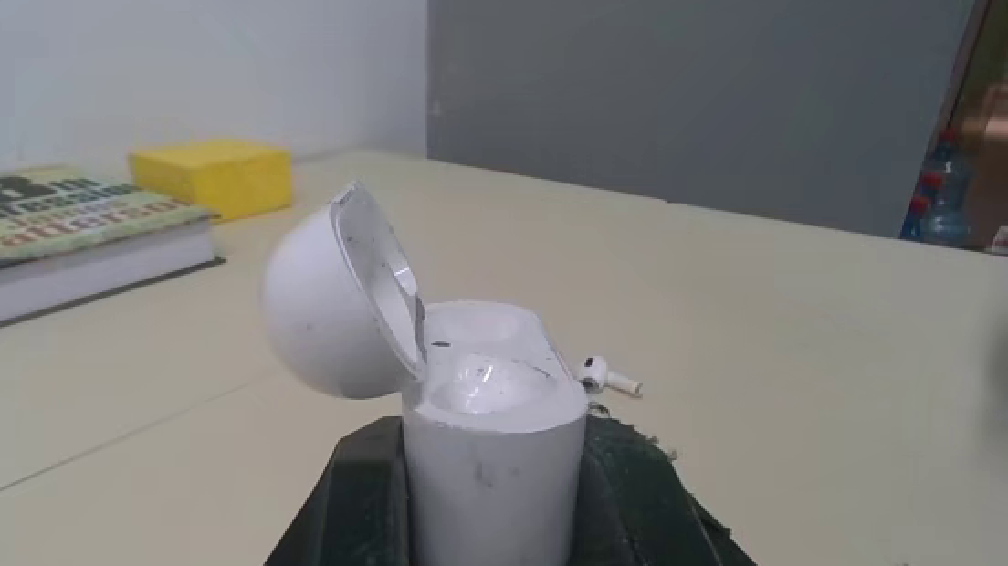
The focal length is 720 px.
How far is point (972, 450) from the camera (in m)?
0.284
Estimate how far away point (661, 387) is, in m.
0.328
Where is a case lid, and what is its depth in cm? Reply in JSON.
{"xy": [340, 296], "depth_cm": 7.1}
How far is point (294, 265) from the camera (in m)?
0.074
